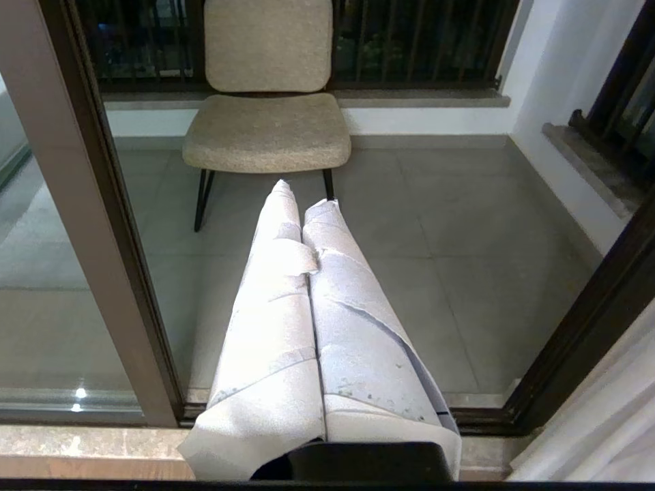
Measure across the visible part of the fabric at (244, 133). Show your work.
Real size ~ 61.2 cm
Edges: (186, 135), (348, 132)
Apparent size = sqrt((348 - 186)**2 + (135 - 132)**2) = 162 px
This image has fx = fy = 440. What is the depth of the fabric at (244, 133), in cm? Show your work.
Depth = focal length * real size / apparent size = 440 * 61.2 / 162 = 166.2 cm
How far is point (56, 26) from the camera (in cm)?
52.6
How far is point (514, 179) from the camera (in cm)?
202.7
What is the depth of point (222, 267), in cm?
172.2
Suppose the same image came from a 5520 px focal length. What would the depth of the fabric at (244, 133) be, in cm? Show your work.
Depth = focal length * real size / apparent size = 5520 * 61.2 / 162 = 2085.3 cm
